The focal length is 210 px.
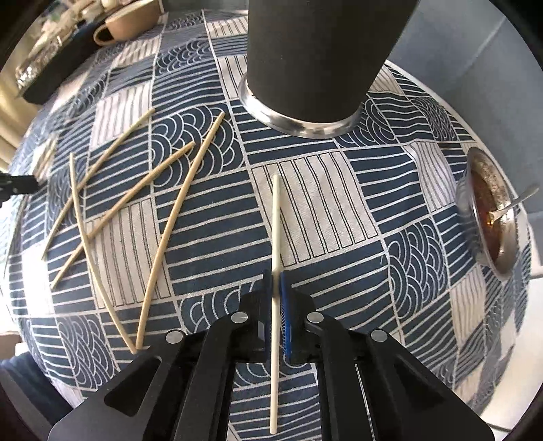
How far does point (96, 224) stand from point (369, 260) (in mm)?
212

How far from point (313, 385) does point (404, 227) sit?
0.138 metres

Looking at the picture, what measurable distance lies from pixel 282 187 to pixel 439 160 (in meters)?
0.186

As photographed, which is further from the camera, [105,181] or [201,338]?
[105,181]

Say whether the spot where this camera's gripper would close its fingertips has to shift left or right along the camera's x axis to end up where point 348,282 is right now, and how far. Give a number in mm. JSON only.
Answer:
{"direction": "right", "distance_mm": 51}

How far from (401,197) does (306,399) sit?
6.86 inches

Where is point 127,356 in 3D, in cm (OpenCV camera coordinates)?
(-10.8, 9.8, 10.5)

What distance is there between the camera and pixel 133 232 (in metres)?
0.126

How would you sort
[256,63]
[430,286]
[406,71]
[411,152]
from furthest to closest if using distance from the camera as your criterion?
[406,71], [411,152], [430,286], [256,63]

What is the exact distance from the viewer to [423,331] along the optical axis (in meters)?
0.125

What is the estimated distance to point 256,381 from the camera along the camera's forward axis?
0.111 metres

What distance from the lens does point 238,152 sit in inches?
5.74

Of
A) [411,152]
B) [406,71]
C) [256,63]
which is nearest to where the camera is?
[256,63]

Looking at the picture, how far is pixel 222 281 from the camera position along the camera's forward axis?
12.5cm

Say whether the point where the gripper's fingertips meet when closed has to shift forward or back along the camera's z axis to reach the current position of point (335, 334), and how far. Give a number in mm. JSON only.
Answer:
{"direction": "back", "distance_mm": 63}

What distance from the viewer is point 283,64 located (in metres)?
0.101

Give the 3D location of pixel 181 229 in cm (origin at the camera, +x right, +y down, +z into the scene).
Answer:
(-6.0, 0.2, 13.0)

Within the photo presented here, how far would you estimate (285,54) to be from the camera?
9.3 centimetres

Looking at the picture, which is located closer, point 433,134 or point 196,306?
point 196,306

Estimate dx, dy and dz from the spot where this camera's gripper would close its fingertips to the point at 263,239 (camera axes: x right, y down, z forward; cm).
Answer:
(-0.6, -2.8, 0.3)

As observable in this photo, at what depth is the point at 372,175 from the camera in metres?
0.151

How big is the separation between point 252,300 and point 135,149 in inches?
6.01

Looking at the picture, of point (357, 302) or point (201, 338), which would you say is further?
point (357, 302)

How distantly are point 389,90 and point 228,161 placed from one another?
21.4 cm

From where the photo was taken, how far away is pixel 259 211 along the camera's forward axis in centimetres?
13.7

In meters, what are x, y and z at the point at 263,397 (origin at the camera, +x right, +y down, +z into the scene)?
(-0.006, 0.119, 0.108)

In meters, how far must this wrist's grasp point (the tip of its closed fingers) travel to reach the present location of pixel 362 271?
0.063
